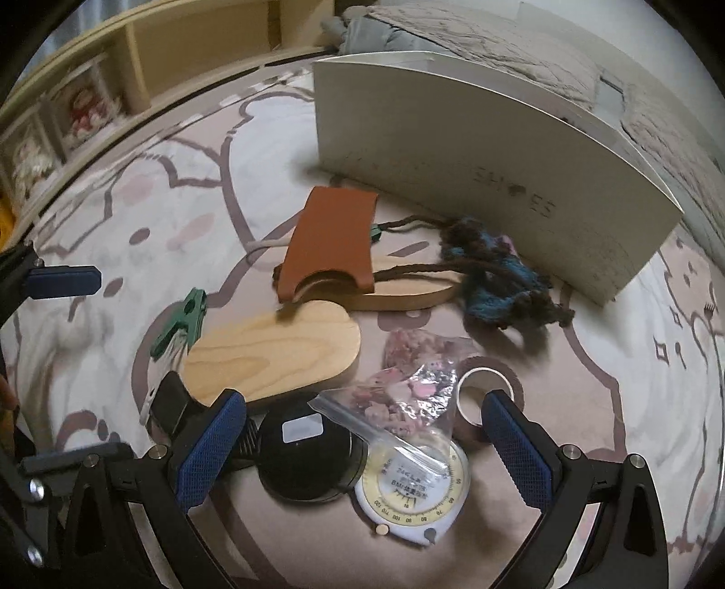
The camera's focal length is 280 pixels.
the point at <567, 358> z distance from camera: 15 centimeters
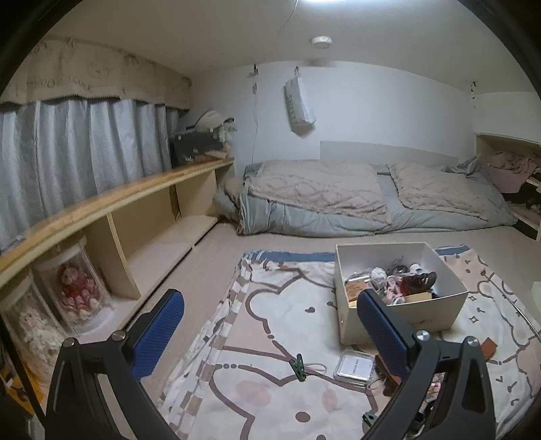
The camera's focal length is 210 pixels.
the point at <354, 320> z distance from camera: 35 centimeters
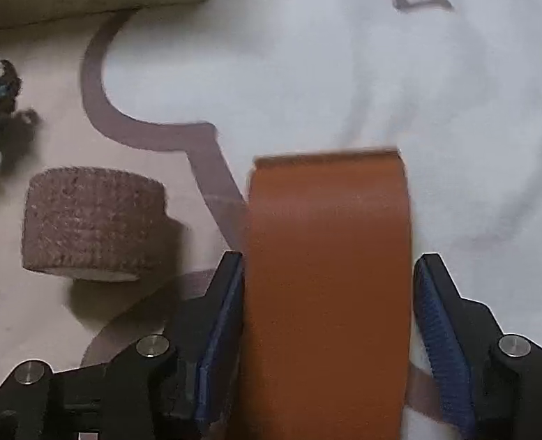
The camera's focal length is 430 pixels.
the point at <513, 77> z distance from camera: 14 centimeters
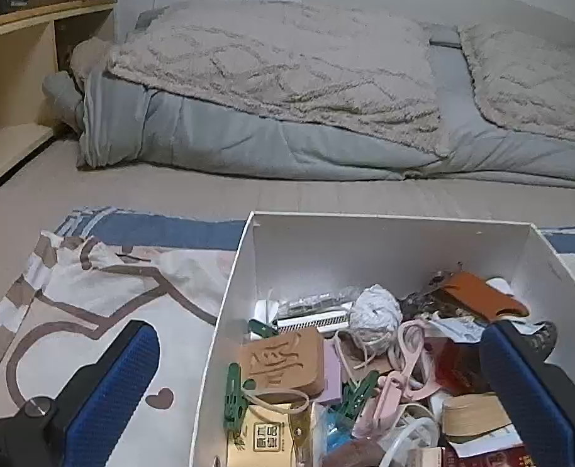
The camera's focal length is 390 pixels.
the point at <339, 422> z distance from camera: 27 centimeters
